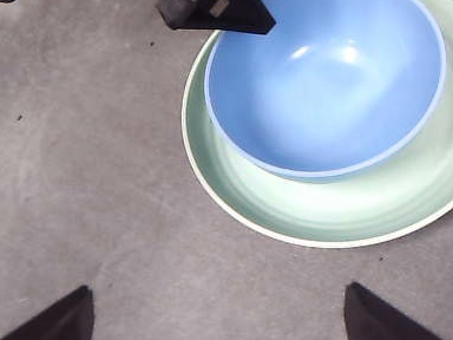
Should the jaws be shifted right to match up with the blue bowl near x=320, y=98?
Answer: Yes.
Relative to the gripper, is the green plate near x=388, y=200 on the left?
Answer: No.
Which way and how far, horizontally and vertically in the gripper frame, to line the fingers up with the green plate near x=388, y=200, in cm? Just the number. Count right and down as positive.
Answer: (10.3, 5.9)
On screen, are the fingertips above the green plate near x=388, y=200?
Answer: No.
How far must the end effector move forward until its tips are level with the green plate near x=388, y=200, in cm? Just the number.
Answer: 19.0
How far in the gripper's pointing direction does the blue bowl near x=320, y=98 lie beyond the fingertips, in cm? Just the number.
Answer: 25.2
